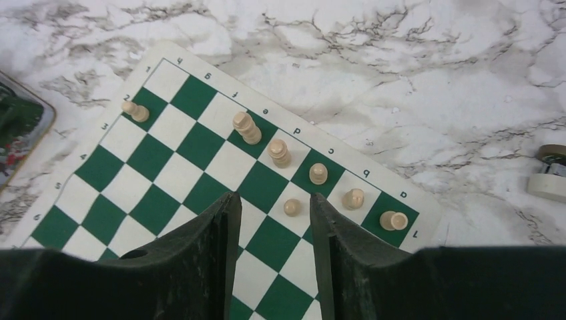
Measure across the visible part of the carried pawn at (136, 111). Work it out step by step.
True size ≈ 2.7 cm
Endpoints: (121, 104), (148, 117)
Size in the image = sqrt((148 - 121)^2 + (117 - 104)^2) = 30 px
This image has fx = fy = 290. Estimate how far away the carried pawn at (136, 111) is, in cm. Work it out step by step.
Depth = focal length * true size / size in the image = 290 * 2.7 / 30 = 26.1 cm
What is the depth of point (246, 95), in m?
0.290
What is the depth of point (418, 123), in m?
0.269
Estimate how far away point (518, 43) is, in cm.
27.5
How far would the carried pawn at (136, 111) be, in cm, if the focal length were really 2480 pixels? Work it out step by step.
Depth = focal length * true size / size in the image = 2480 * 2.7 / 30 = 223.2 cm
